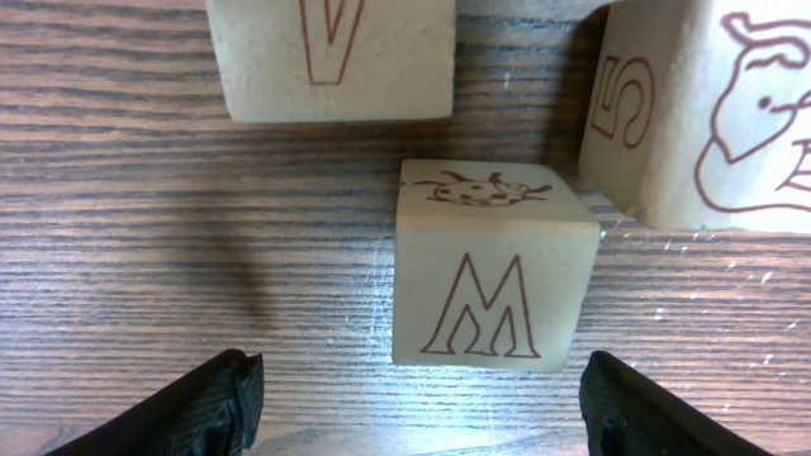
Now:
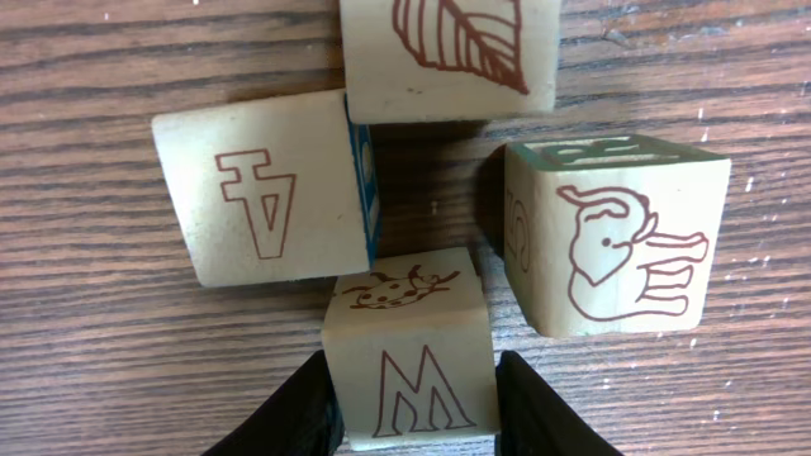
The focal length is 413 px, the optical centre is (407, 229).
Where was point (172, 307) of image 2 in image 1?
[181, 179]
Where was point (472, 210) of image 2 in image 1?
[553, 89]
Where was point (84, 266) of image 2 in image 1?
[76, 118]
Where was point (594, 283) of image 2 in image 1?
[732, 159]
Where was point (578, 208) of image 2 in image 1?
[742, 48]
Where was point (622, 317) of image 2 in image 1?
[753, 209]
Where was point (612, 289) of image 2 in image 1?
[752, 170]
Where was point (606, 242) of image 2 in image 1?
[764, 103]
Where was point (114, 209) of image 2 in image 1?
[115, 46]
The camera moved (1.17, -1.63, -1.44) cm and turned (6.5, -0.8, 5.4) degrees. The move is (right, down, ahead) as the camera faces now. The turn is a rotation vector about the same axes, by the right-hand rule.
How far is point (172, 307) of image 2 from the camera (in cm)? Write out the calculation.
Match in image 1: (181, 179)
Lens distortion: small
Corrected for the turn = (181, 179) rotated by (-6.5, 0.8, -5.4) degrees = (188, 247)
Disparity in y = 247 - 307 = -60 px
Pixels from centre = 247 - 229 = 18 px
Depth = (focal length * move down - pixels from centre * move ahead) / disparity = (413 * (-1.63) - 18 * (-1.44)) / (-60) = (-673.19 - (-25.92)) / (-60) = -647.27 / (-60) = 10.8 cm
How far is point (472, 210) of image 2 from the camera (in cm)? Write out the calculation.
Match in image 1: (553, 89)
Lens distortion: small
Corrected for the turn = (553, 89) rotated by (-6.5, 0.8, -5.4) degrees = (543, 126)
Disparity in y = 126 - 210 = -84 px
Pixels from centre = 126 - 229 = -103 px
Depth = (focal length * move down - pixels from centre * move ahead) / disparity = (413 * (-1.63) - (-103) * (-1.44)) / (-84) = (-673.19 - 148.32) / (-84) = -821.51 / (-84) = 9.8 cm
